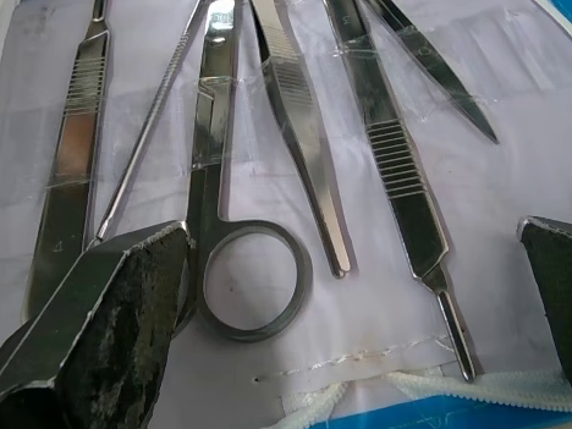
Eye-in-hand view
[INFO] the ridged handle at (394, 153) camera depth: 113 millimeters
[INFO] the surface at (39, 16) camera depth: 160 millimeters
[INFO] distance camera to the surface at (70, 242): 109 millimeters
